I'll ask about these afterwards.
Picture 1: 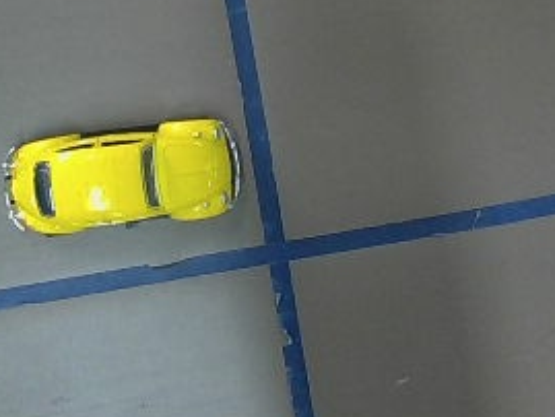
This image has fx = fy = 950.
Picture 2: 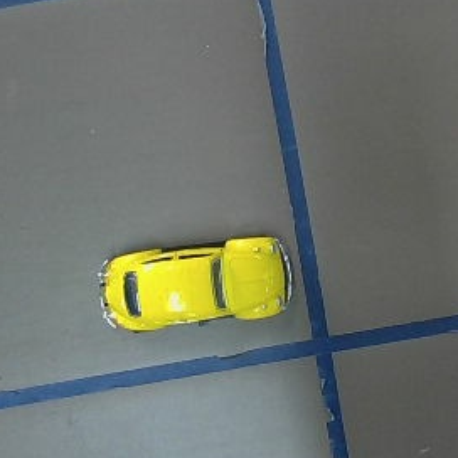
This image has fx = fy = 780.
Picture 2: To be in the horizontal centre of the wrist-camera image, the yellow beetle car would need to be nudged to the right.
